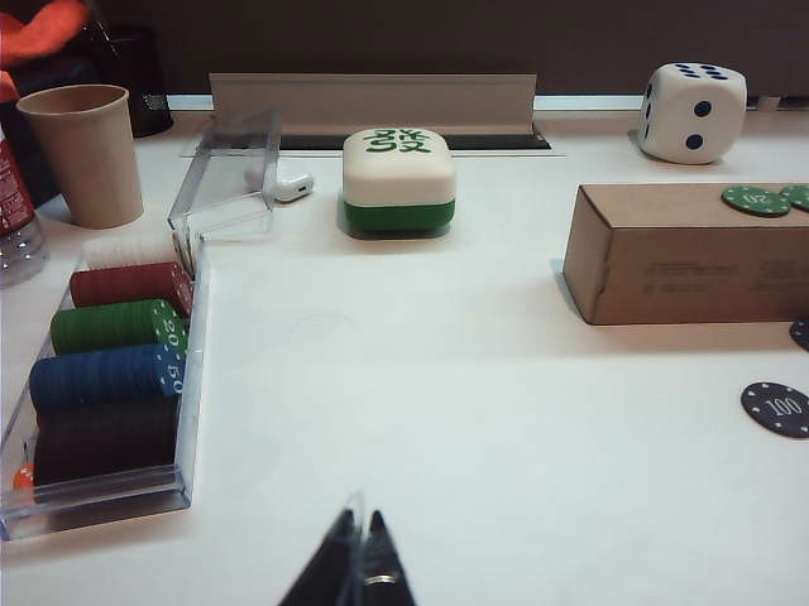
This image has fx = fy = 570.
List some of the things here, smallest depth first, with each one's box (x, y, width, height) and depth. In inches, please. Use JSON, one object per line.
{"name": "blue poker chip", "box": [29, 343, 156, 72], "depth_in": 10.3}
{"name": "black poker chip", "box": [741, 381, 68, 58], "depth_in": 11.8}
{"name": "red poker chip", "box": [70, 263, 123, 54], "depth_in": 13.0}
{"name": "brown cardboard box", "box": [564, 184, 245, 140], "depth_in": 13.2}
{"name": "green poker chip", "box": [722, 186, 68, 31], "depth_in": 13.7}
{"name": "plastic bottle", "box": [0, 126, 48, 162], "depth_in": 15.2}
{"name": "brown paper cup", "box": [16, 85, 127, 144], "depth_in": 16.1}
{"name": "white earbud", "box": [245, 164, 70, 39], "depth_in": 19.5}
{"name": "clear plastic chip tray", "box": [0, 110, 279, 430], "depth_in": 20.3}
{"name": "large white die", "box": [638, 63, 109, 101], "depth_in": 22.0}

